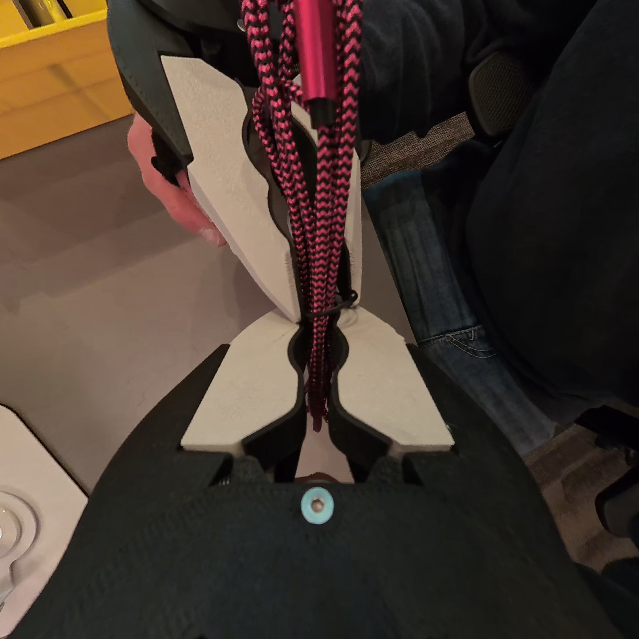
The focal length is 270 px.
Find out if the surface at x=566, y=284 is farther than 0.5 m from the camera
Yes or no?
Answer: no
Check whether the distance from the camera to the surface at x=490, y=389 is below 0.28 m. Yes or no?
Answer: no
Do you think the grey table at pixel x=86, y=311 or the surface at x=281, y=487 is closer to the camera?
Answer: the surface at x=281, y=487
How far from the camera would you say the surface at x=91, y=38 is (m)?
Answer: 0.167 m
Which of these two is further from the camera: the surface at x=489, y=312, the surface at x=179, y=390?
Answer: the surface at x=489, y=312
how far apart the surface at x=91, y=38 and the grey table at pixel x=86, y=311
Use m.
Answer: 0.211 m
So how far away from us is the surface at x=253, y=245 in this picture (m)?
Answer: 0.095 m
